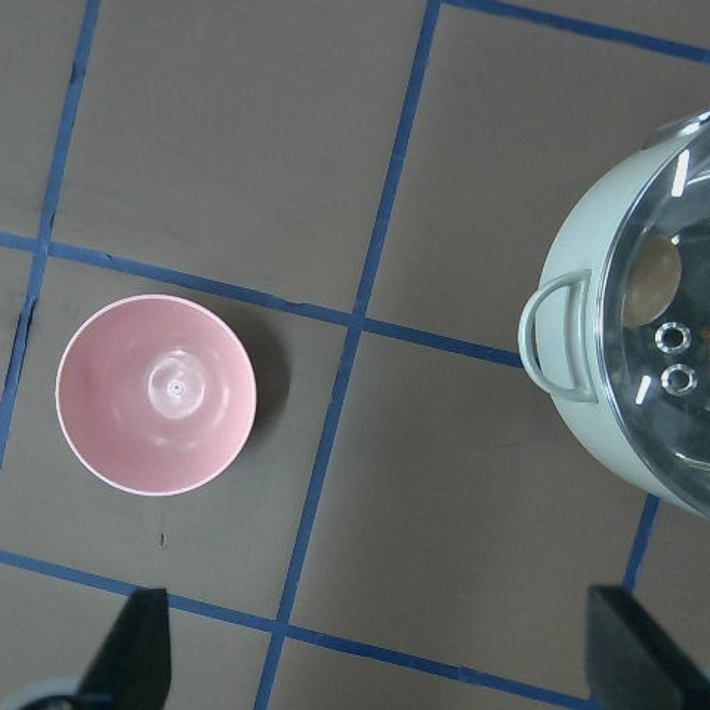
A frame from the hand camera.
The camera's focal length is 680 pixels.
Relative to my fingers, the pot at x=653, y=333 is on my right.
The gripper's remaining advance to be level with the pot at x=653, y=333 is 28.5 cm.
